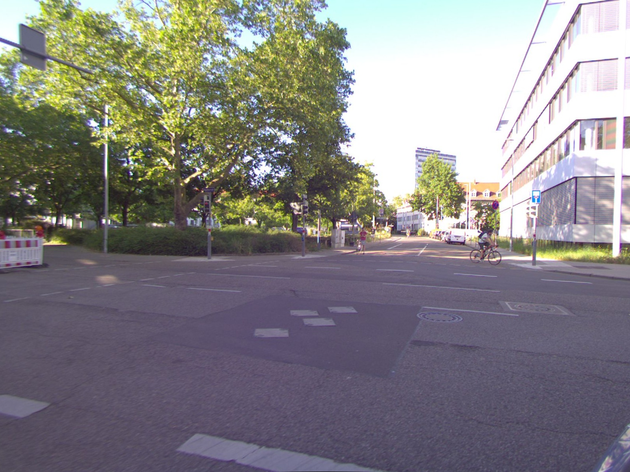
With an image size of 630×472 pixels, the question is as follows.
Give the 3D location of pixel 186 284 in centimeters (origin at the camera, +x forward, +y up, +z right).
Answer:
(1042, -122, -339)

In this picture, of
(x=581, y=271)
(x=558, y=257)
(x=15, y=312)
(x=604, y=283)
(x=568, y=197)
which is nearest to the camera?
(x=15, y=312)

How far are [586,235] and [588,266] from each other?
34.5 feet

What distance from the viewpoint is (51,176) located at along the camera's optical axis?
40390 mm

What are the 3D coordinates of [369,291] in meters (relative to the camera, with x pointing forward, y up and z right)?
(9.22, -1.26, 1.29)

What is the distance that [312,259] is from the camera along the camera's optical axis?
778 inches

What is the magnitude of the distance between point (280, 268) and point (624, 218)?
20142 mm

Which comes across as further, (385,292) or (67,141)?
(67,141)

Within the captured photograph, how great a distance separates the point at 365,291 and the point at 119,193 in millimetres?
30912

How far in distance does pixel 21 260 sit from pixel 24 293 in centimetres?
664

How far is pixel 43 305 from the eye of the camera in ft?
24.1

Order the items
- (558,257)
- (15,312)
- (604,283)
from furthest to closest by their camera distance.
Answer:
1. (558,257)
2. (604,283)
3. (15,312)

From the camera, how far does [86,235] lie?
2890 centimetres

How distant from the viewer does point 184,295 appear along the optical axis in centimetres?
842

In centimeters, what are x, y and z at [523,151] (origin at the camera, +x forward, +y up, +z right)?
(4901, 1035, 2660)

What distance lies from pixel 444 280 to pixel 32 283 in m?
10.9

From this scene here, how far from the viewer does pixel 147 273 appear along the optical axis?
41.5 ft

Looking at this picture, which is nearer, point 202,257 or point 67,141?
point 202,257

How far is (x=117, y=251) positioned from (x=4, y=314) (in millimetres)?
16879

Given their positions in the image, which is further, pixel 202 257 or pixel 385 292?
pixel 202 257

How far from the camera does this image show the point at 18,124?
25.0 meters

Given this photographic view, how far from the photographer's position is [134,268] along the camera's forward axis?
14354 millimetres

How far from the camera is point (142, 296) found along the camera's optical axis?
8330mm
